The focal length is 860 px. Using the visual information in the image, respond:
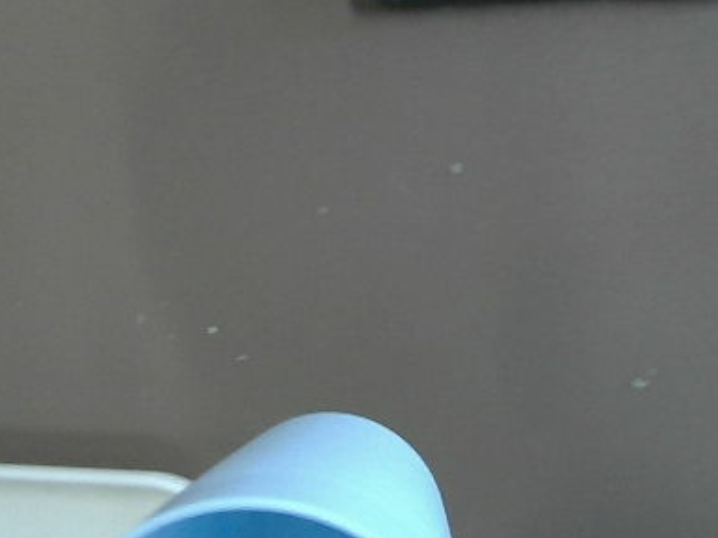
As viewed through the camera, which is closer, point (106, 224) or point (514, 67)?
point (514, 67)

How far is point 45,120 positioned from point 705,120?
21.2 centimetres

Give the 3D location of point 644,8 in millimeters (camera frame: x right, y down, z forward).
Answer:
(84, -77, 246)

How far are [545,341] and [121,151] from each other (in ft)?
0.50

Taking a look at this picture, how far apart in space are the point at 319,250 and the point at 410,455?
0.07 meters

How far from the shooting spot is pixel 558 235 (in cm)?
25.9

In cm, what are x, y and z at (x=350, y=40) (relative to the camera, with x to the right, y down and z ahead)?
(-0.3, -7.2, 26.7)

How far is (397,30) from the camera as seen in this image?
10.37 inches

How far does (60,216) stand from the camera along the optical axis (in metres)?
0.29

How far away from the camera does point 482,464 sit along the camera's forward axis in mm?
272

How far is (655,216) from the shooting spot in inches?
9.91

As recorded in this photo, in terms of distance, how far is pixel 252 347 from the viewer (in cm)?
28.4

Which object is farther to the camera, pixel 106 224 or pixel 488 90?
pixel 106 224

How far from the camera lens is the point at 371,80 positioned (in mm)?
267

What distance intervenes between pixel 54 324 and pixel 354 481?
160 mm

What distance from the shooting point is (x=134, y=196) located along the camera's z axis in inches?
11.34

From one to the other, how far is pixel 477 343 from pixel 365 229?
0.05 metres

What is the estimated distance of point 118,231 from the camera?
0.953 feet

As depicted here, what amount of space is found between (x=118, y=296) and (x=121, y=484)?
6.4 centimetres

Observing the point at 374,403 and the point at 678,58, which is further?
the point at 374,403

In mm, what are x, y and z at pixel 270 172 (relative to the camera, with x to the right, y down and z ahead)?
(-28, -31, 277)
